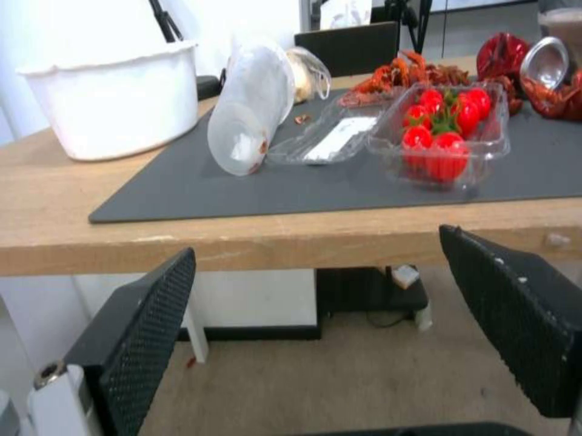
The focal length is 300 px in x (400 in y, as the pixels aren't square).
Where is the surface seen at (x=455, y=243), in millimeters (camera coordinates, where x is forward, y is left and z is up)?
(109, -60, -6)

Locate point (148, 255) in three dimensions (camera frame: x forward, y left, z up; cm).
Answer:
(22.9, 11.0, -1.9)

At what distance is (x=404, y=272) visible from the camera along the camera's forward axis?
125.7 cm

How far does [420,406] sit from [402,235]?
944 millimetres

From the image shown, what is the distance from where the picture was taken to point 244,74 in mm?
303

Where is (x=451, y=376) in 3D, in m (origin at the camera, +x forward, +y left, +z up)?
(1.026, -0.557, -0.400)

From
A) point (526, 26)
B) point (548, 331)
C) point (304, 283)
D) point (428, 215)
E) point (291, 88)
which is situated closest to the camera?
point (548, 331)

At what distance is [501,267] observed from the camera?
0.280 feet

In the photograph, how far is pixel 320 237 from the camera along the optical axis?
20.8 centimetres

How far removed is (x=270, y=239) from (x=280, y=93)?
0.567 feet

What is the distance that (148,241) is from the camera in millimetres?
226

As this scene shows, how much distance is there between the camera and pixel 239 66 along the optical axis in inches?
12.62

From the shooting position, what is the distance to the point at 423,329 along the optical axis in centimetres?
117.7

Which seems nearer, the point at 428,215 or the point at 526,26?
the point at 428,215

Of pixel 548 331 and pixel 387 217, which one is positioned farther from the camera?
pixel 387 217

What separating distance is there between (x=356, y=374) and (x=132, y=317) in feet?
3.565

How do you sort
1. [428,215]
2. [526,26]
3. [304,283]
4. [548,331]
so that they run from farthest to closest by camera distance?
[526,26], [304,283], [428,215], [548,331]

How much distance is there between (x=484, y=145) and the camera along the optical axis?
0.663 feet

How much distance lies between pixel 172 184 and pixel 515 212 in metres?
0.290

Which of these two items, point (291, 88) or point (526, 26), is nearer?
point (291, 88)

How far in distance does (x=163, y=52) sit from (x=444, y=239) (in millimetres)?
363

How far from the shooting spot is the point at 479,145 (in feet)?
0.669

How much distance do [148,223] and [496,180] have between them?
0.923 ft
